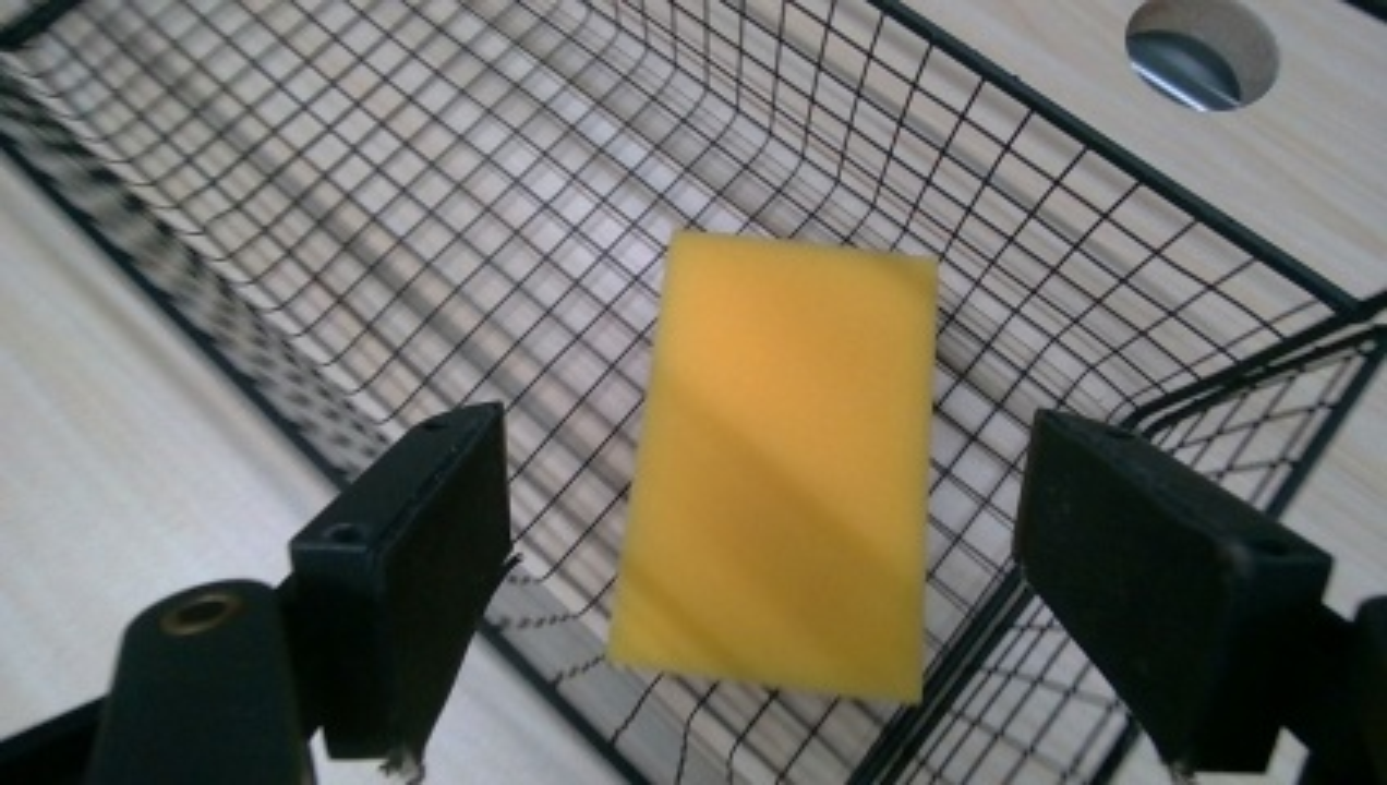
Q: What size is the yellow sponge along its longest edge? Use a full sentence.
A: Based on the photo, the length of the yellow sponge is estimated at 0.106 metres.
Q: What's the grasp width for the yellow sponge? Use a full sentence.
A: A grasp on the yellow sponge requires a jaw opening of about 0.067 metres.
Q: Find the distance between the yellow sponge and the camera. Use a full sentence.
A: The scene depth at the yellow sponge is 0.162 metres.
